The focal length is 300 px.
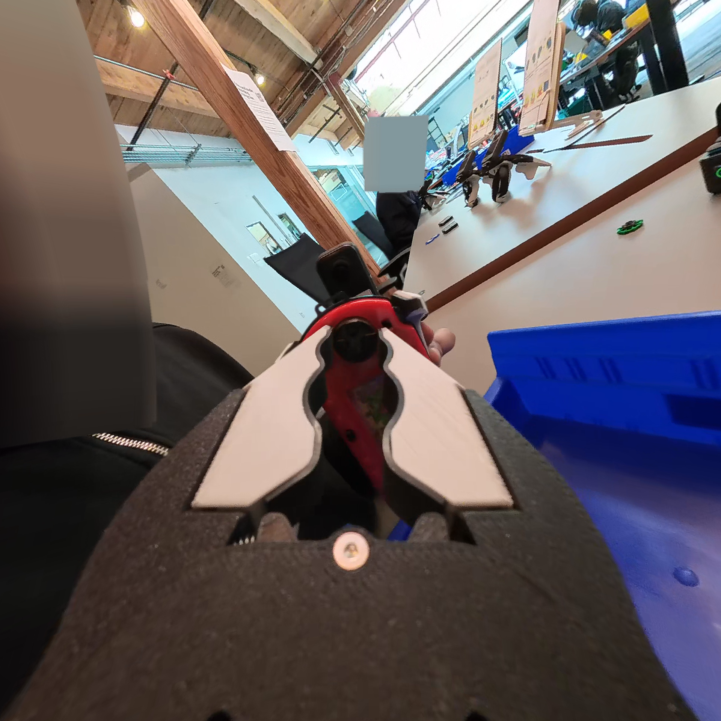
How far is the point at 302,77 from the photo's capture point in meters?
4.768

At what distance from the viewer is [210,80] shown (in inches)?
58.98

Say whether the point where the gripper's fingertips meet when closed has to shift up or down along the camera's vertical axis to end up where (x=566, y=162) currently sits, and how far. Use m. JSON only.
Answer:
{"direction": "up", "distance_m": 0.530}

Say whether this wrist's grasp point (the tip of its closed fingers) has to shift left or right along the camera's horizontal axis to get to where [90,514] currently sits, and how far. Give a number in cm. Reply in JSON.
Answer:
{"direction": "left", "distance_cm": 16.0}

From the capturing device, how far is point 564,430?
0.899 ft

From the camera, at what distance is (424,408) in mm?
88

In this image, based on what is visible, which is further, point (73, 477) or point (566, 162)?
point (566, 162)

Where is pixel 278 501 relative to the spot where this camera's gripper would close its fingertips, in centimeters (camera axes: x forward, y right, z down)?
(-8.8, -1.8, 4.5)

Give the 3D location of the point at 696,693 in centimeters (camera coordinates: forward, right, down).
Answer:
(13.9, 15.4, 15.2)

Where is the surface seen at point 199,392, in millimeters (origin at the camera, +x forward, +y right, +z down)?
(302, -161, 32)

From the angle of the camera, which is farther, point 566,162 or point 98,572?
point 566,162

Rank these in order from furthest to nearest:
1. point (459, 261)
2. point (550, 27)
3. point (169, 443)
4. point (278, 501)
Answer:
point (550, 27), point (459, 261), point (169, 443), point (278, 501)

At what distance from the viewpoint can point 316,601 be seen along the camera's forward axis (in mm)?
46

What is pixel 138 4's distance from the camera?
139.8cm

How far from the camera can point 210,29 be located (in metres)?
3.221

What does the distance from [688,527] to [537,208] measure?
2.372 feet

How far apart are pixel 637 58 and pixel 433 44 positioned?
2.894 metres

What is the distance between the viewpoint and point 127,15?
2.560 meters

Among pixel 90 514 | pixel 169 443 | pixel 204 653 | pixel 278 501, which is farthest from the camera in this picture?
pixel 169 443

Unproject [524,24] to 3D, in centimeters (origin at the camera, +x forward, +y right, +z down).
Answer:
(447.5, 242.5, -496.9)

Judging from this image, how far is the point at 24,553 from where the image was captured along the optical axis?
153mm

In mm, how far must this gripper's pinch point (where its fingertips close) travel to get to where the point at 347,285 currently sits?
155

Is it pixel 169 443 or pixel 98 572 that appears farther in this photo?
pixel 169 443

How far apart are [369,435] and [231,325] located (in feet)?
15.048

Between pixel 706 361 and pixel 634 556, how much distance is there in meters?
0.124

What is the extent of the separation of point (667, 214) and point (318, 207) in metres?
1.625

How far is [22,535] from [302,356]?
185 millimetres
